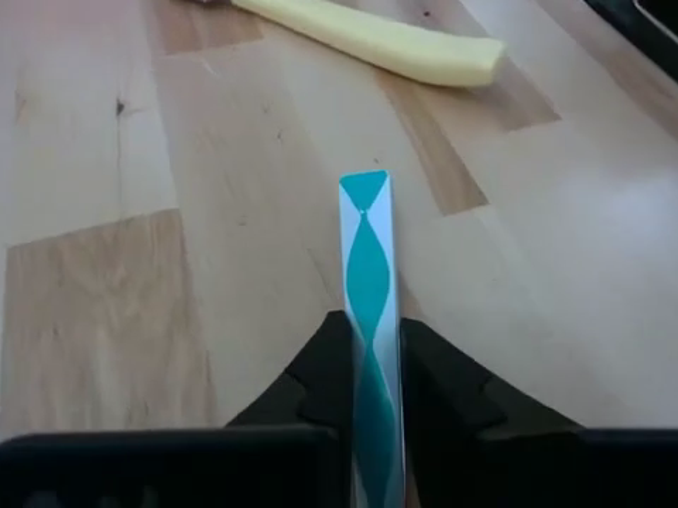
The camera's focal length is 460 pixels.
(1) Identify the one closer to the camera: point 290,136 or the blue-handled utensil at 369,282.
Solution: The blue-handled utensil at 369,282.
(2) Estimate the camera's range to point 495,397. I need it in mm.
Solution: 66 millimetres.
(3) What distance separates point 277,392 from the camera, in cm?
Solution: 6.7 centimetres.
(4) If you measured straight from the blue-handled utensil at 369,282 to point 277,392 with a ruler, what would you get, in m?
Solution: 0.026 metres.
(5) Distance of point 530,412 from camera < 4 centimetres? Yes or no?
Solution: No.
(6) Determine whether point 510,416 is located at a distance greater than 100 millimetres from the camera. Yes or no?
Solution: No.
